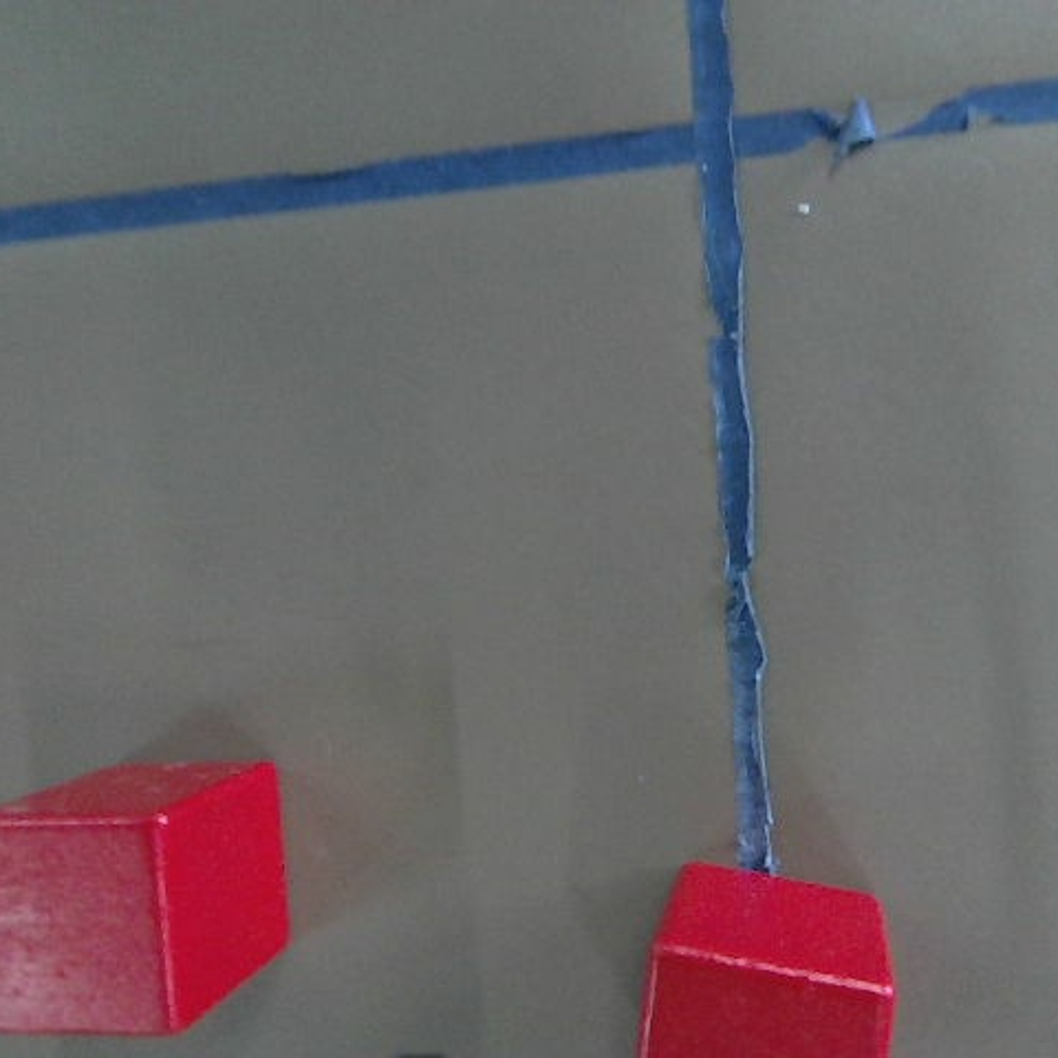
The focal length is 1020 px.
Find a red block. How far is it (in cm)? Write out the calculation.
Pixel: (768, 968)
Opposite edges: (651, 961), (889, 961)
Apparent size = 889 - 651 = 238 px
Actual size ~ 5.0 cm
Distance = focal length * actual size / apparent size = 1020 * 5.0 / 238 = 21.4 cm
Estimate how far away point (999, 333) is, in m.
0.239
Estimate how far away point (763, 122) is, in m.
0.246
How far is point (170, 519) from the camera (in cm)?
27.0
